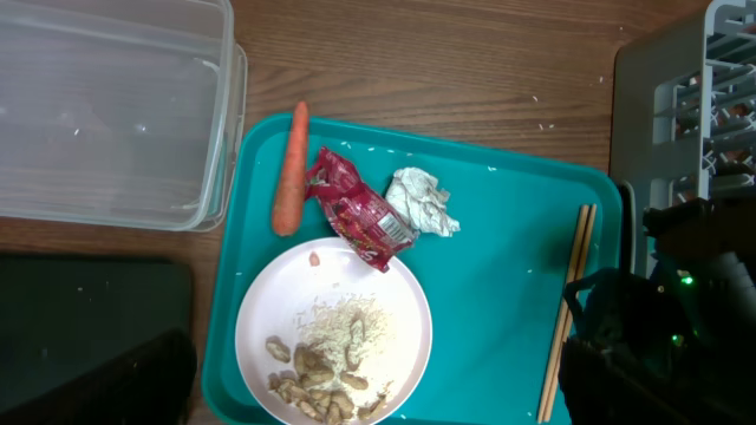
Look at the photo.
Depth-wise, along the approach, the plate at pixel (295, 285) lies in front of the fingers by 24 cm.
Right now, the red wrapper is 28 cm from the gripper tips.
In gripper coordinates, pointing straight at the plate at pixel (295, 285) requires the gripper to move down.
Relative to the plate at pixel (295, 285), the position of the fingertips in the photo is lower.
